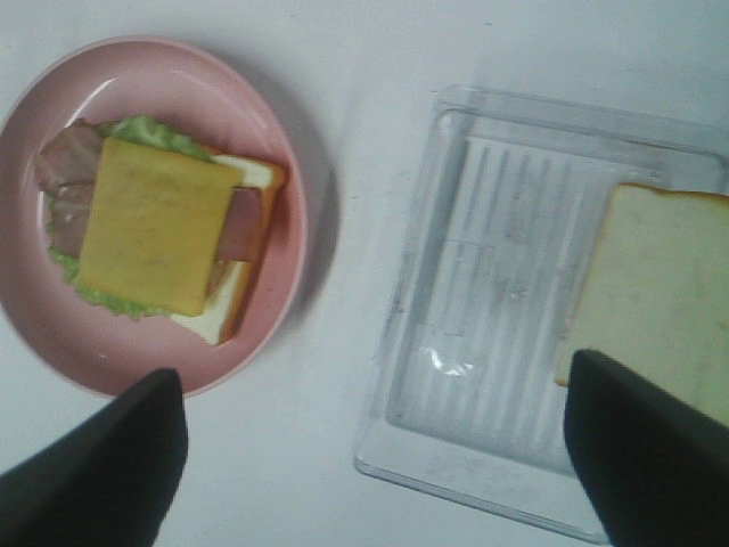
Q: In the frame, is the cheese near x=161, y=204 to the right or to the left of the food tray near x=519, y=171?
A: left
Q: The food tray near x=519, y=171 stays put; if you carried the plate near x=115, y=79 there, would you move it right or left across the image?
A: right
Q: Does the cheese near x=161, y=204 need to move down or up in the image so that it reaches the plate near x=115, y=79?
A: up
